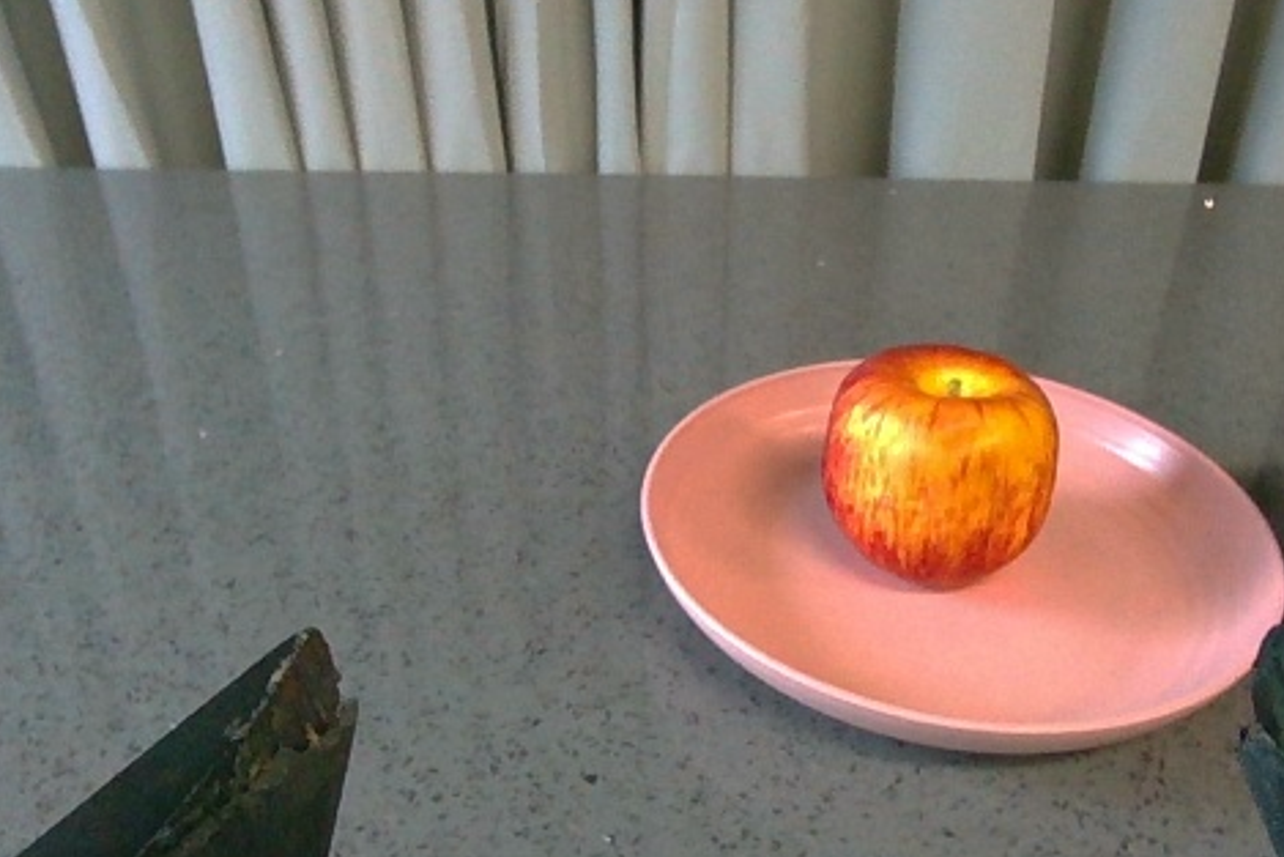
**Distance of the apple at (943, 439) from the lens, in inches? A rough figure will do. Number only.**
12

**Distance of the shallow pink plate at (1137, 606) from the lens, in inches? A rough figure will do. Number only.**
13

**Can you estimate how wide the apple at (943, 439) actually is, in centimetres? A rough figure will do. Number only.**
7

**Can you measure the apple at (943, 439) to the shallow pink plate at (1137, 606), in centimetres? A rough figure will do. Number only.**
9

